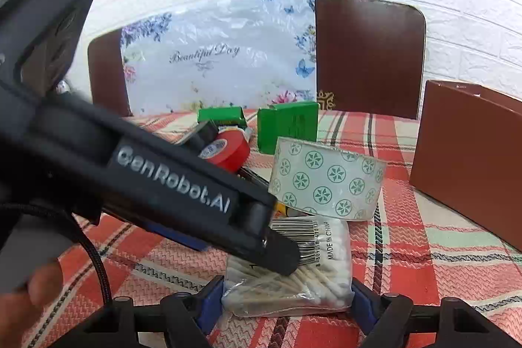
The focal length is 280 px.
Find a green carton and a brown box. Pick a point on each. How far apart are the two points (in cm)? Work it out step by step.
Green carton: at (296, 119), depth ≈ 30.2 cm
Brown box: at (494, 158), depth ≈ 17.1 cm
Offset across the image ≈ 16.8 cm
Depth offset = 30.2 - 17.1 = 13.1 cm
Straight-line distance = √(offset across the image² + depth offset²) = √(16.8² + 13.1²) = 21.3 cm
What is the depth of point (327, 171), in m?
0.172
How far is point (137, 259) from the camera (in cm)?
17.1
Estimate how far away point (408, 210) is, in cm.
21.6
